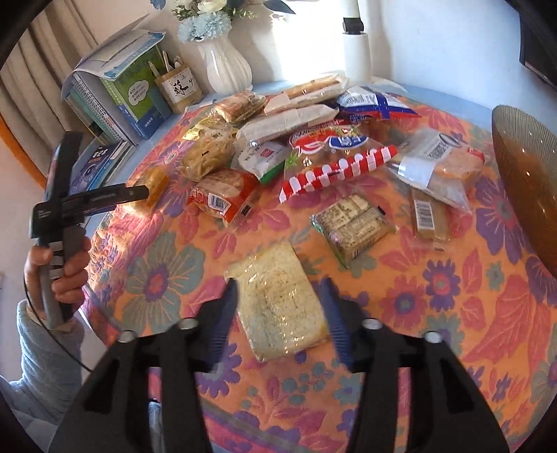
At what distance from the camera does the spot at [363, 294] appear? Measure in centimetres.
Roughly 15.2 centimeters from the viewpoint.
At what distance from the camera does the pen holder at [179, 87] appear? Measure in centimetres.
Roughly 39.6 centimeters from the viewpoint.
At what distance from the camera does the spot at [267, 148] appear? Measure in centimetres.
Roughly 23.2 centimeters from the viewpoint.
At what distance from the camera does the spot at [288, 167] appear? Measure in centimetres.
Roughly 18.7 centimeters from the viewpoint.
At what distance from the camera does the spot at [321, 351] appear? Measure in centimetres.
Roughly 13.9 centimeters from the viewpoint.
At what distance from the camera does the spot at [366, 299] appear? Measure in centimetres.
Roughly 15.0 centimeters from the viewpoint.
